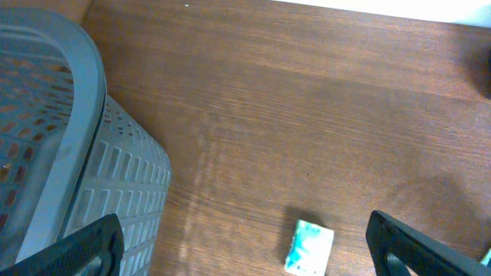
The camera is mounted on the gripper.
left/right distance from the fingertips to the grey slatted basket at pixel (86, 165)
9.9 cm left.
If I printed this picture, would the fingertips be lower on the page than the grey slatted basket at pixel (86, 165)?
Yes.
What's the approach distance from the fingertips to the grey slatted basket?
6.0 cm.
